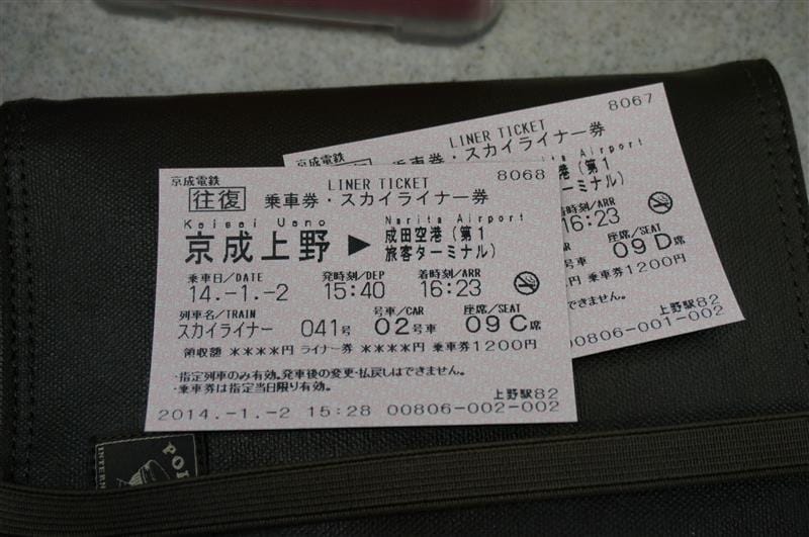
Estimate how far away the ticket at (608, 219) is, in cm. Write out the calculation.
Edges: (284, 163), (666, 90)
Actual size ≈ 8.1 cm
Size in pixels = √((666 - 284)² + (163 - 90)²) = 389 px
Focal length ≈ 1100 px
Depth = focal length × actual size / size in pixels = 1100 × 8.1 / 389 = 22.9 cm
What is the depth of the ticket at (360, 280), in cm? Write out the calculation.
Edges: (154, 301), (566, 293)
Actual size ≈ 8.4 cm
Size in pixels = √((566 - 154)² + (301 - 293)²) = 412 px
Depth = focal length × actual size / size in pixels = 1100 × 8.4 / 412 = 22.4 cm
